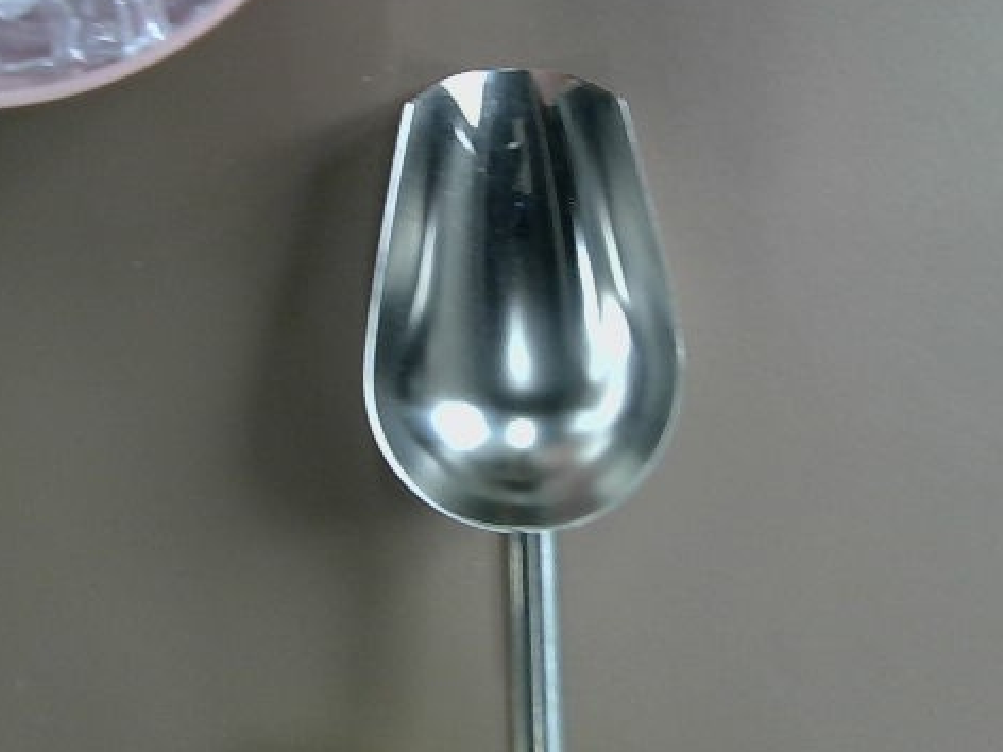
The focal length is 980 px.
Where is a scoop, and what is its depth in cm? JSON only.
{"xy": [525, 353], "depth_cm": 32.5}
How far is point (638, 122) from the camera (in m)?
0.337
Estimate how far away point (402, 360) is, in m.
0.309
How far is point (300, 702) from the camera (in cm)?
35.9
